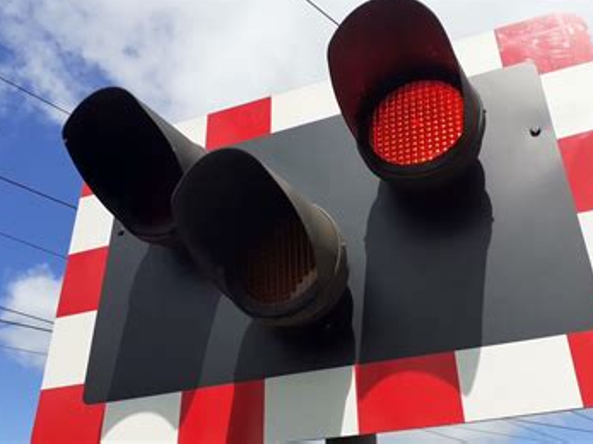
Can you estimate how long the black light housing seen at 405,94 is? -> approx. 0.36 m
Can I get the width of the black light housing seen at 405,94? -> approx. 0.23 m
